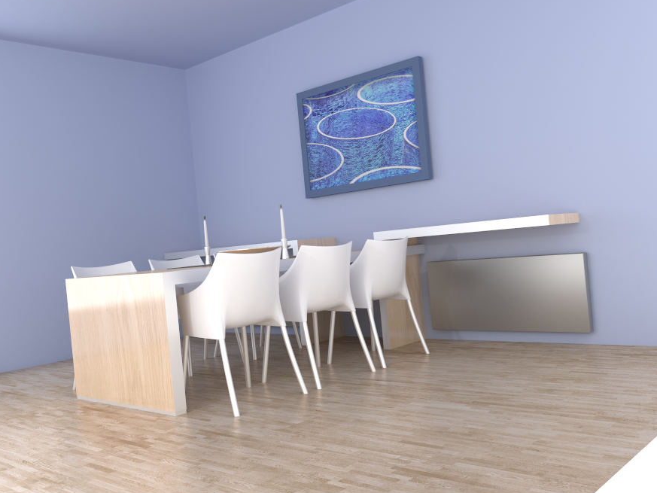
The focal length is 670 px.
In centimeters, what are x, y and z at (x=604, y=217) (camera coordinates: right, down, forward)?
(171, -18, 415)

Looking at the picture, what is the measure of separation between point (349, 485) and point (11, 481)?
1317 millimetres

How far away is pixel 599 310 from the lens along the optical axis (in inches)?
166

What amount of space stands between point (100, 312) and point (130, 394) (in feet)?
1.63

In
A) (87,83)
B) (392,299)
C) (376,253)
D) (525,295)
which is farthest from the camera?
(87,83)

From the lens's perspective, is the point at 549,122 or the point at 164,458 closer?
the point at 164,458

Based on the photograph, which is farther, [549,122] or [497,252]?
[497,252]

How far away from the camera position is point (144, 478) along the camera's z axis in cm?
240

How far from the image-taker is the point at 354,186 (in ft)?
17.6

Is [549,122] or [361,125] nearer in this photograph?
[549,122]

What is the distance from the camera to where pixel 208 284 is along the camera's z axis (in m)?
3.31

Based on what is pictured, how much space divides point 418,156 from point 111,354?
8.50ft

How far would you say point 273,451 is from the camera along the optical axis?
258cm

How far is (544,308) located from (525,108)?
4.34 ft

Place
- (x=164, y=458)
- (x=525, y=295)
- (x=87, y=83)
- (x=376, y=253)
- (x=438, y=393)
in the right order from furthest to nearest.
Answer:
(x=87, y=83) → (x=525, y=295) → (x=376, y=253) → (x=438, y=393) → (x=164, y=458)

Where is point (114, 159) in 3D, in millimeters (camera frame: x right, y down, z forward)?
(-1983, -800, 6162)

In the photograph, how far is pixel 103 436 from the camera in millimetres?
3028

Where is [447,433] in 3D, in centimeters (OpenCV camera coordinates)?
(47, 74, 263)

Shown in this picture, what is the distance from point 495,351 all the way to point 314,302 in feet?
4.26

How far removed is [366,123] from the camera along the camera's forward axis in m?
5.26

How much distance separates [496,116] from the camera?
460 cm

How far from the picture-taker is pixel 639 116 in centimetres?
399

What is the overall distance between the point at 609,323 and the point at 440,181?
5.02 feet
